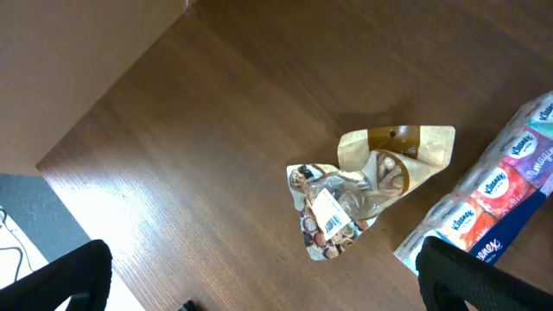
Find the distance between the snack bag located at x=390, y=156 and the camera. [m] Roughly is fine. Around 0.35 m
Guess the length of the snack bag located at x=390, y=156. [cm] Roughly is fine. Around 21 cm
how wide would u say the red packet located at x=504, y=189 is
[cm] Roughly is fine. Around 5 cm
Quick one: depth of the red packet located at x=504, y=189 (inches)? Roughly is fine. Around 12 in
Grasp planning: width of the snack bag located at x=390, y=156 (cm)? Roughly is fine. Around 11 cm
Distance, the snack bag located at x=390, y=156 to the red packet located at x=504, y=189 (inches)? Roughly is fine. Around 5 in
